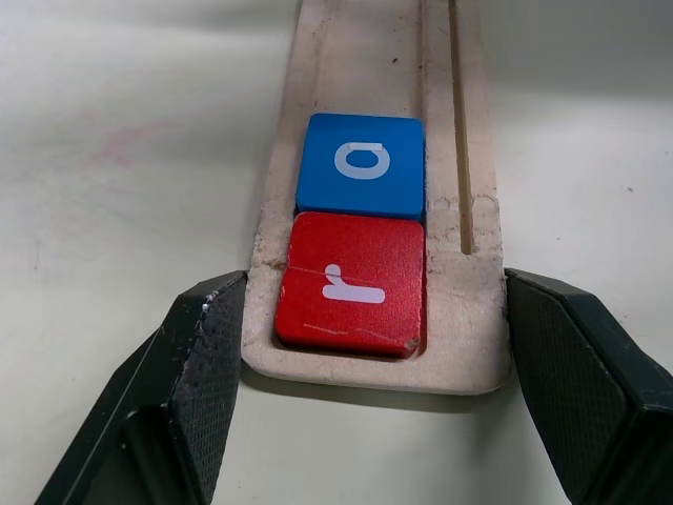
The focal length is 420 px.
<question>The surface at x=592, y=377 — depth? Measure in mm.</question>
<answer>The surface at x=592, y=377 sits about 66 mm away.</answer>
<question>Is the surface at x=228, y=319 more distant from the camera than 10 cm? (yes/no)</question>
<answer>no</answer>
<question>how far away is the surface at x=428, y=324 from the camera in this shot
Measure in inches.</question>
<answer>Estimated at 4 in.</answer>
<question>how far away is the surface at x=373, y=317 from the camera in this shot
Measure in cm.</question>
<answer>The depth is 10 cm.</answer>
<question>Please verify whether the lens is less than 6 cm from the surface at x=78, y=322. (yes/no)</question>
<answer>no</answer>
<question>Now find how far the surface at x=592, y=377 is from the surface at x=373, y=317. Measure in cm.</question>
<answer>Estimated: 5 cm.</answer>
